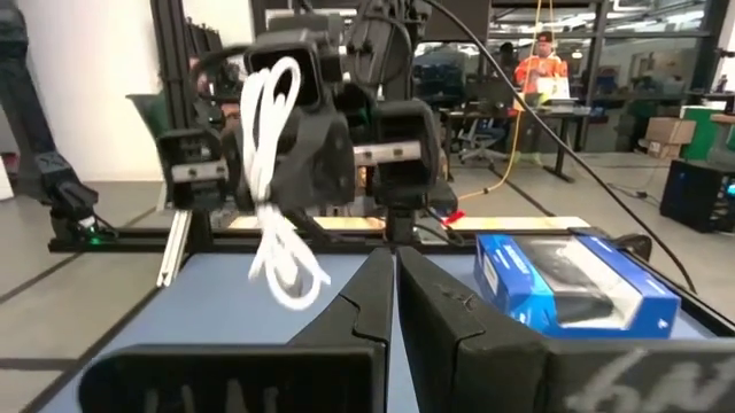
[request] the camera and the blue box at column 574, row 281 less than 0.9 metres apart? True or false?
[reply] True.
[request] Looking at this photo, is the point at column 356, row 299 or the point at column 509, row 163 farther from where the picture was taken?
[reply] The point at column 509, row 163.
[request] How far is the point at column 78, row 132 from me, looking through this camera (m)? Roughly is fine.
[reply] 3.8 metres.
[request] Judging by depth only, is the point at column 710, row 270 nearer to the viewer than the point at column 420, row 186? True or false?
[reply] False.
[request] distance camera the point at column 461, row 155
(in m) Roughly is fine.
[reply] 3.9 metres.
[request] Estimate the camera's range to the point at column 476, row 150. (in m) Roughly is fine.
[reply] 3.9 metres.
